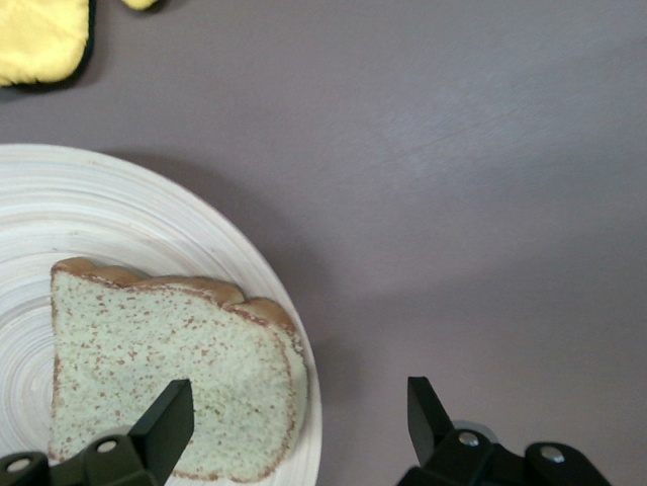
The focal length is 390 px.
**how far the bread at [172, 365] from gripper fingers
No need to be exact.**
7 cm

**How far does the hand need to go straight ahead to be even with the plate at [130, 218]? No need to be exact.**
5 cm

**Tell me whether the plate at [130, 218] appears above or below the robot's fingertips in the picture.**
above

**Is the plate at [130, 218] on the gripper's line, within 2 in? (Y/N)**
N

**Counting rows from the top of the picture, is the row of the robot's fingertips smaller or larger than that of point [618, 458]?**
smaller

